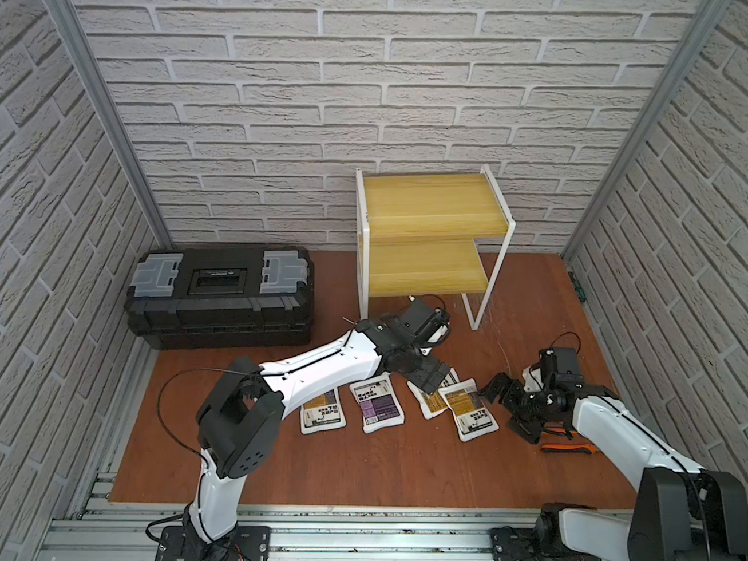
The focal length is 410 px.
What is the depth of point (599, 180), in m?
1.071
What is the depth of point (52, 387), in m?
0.771
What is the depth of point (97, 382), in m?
0.909
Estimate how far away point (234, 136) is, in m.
0.981
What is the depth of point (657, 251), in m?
0.907
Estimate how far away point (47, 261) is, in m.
0.750
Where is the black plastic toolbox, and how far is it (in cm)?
(177, 297), 90.4 cm
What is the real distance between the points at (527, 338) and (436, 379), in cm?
40.3
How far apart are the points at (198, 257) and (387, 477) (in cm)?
64.5
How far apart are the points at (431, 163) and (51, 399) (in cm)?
96.2
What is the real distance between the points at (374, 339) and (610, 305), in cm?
78.1
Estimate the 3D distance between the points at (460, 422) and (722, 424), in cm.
45.9
